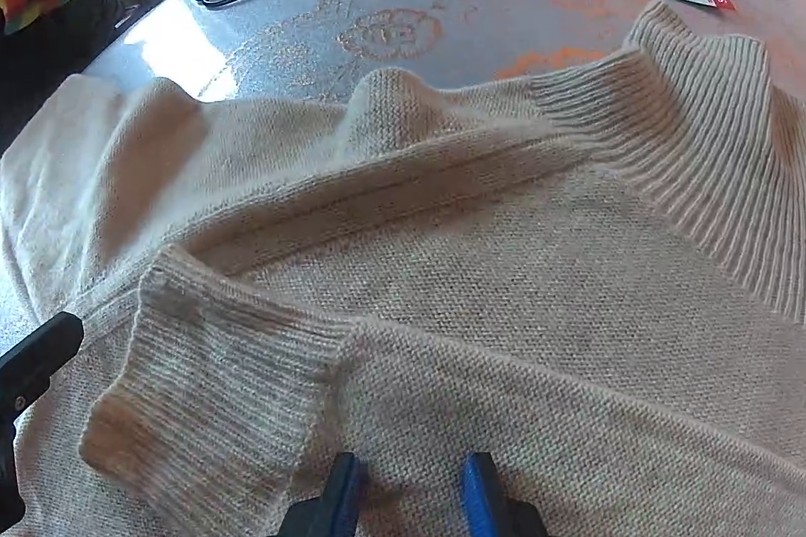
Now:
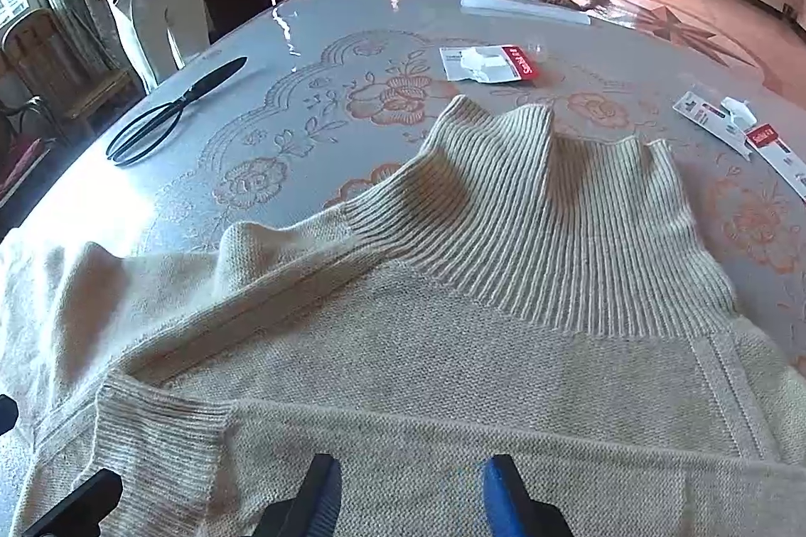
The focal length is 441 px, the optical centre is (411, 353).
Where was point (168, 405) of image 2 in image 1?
[248, 309]
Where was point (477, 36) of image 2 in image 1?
out of view
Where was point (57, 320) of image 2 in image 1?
[102, 174]
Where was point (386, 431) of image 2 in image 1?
[584, 408]
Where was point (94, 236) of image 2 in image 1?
[168, 75]
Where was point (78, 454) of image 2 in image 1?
[106, 359]
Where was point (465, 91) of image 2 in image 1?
out of view
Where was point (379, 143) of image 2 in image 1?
[563, 24]
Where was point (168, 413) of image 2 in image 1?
[247, 321]
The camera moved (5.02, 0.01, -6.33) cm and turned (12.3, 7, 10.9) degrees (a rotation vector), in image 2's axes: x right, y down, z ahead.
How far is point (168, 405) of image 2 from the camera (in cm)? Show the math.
Same point in image 1: (248, 309)
Lens distortion: too large to triangulate
Depth by eye ~ 18.5 cm
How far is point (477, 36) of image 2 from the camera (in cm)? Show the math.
Same point in image 1: out of view, so can't triangulate
Depth by eye ~ 37.7 cm
